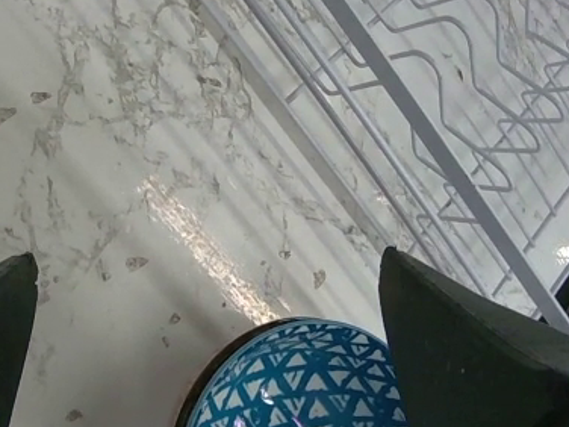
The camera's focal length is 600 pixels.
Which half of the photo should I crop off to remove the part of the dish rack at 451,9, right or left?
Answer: Right.
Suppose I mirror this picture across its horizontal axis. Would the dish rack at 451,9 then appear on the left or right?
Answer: Right.
